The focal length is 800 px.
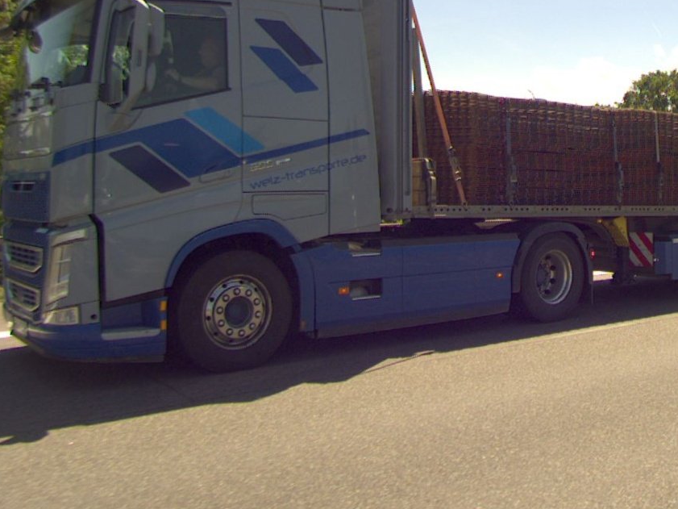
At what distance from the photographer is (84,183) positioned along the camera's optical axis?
784 centimetres

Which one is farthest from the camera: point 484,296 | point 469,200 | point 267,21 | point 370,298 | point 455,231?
point 455,231

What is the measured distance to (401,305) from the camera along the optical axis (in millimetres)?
7665

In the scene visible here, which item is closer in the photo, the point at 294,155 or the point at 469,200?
the point at 294,155

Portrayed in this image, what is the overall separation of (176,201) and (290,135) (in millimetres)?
1084

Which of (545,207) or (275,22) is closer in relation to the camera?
(275,22)

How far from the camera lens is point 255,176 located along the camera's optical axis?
6873 mm

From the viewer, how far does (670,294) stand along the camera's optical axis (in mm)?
10338

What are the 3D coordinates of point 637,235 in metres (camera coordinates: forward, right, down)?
(10.09, 3.90, -0.21)

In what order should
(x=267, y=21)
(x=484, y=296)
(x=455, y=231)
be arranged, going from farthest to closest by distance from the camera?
1. (x=455, y=231)
2. (x=484, y=296)
3. (x=267, y=21)

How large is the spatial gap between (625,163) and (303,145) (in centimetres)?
455

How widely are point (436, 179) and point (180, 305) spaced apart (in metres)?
2.61

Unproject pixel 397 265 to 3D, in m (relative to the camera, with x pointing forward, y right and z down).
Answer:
(7.62, 0.56, 0.10)

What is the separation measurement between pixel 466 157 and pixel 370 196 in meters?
1.23

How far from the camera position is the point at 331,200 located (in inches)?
284

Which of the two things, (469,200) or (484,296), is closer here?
(484,296)

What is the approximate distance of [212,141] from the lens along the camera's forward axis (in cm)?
667

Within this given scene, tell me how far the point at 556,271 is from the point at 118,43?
16.2 ft

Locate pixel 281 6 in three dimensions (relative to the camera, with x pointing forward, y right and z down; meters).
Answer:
(6.94, -0.49, -2.05)

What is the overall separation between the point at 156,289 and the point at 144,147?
107cm

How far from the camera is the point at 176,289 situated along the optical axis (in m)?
6.81

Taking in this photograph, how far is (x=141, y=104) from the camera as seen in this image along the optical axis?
6.61 meters

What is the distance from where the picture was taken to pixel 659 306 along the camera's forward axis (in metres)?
9.48
